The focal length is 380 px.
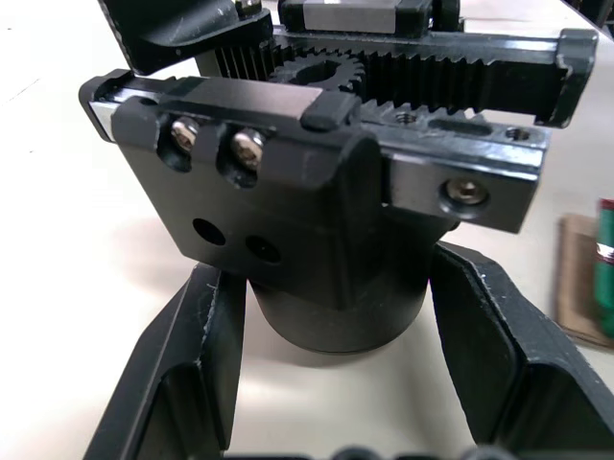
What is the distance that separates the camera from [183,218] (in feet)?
0.207

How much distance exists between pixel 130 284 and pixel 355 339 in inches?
3.17

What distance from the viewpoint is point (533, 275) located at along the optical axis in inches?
4.55

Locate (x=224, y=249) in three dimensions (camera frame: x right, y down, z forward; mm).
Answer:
(-14, 4, 64)

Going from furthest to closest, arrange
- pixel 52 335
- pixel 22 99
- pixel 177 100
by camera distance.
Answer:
pixel 22 99, pixel 52 335, pixel 177 100

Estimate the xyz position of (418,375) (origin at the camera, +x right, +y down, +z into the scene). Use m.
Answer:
(0.029, 0.038, 0.096)

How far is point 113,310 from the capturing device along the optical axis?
0.388ft

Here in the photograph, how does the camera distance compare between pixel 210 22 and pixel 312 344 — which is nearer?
pixel 210 22

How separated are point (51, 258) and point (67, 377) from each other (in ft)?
0.175

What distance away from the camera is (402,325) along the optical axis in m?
0.088

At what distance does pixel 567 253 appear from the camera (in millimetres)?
120

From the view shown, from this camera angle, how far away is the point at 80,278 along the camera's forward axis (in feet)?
0.424

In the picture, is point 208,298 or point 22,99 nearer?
point 208,298

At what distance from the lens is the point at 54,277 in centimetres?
13.1

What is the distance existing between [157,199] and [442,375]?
0.262ft

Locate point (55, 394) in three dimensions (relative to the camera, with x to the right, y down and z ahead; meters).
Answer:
(-0.068, 0.045, 0.101)

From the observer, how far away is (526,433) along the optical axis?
0.198ft

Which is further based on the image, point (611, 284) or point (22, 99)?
point (22, 99)

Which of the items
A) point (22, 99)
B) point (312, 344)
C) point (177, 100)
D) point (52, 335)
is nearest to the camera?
point (177, 100)

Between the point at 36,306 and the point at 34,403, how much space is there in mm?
35

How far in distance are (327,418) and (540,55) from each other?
0.283ft

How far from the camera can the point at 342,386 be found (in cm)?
9.6

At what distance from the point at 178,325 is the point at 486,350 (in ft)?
0.174
